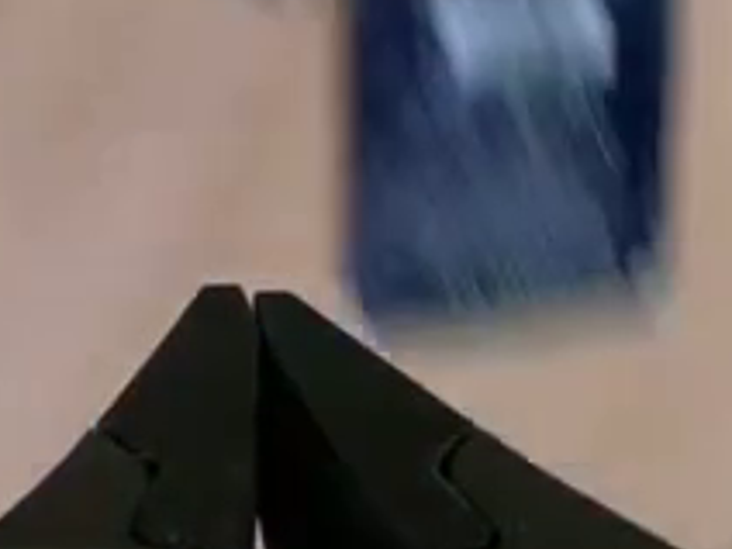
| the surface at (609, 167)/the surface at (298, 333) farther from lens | The surface at (609, 167) |
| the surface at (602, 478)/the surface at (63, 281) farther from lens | The surface at (602, 478) |
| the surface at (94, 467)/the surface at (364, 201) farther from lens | The surface at (364, 201) |
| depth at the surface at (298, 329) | 9.6 cm |
